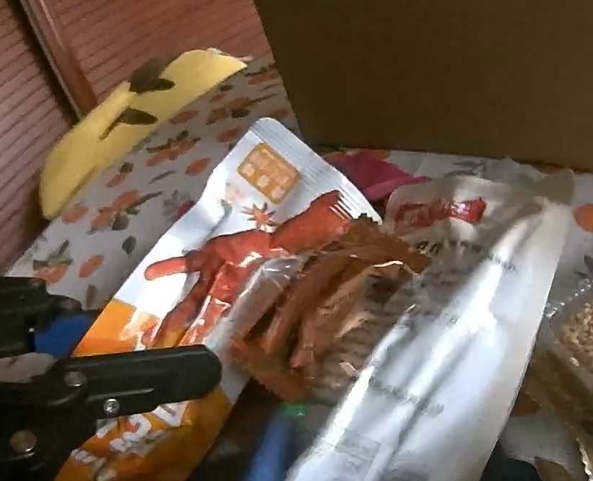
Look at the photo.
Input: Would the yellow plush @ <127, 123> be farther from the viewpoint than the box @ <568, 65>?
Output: Yes
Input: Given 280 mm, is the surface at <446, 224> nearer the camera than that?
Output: Yes
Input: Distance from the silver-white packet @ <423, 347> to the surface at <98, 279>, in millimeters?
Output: 209
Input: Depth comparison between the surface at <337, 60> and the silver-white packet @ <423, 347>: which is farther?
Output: surface at <337, 60>
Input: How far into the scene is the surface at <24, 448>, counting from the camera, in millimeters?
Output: 78
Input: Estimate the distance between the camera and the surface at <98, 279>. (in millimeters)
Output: 248
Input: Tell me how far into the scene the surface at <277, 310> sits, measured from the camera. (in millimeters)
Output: 144
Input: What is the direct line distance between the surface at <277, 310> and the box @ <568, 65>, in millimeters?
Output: 153
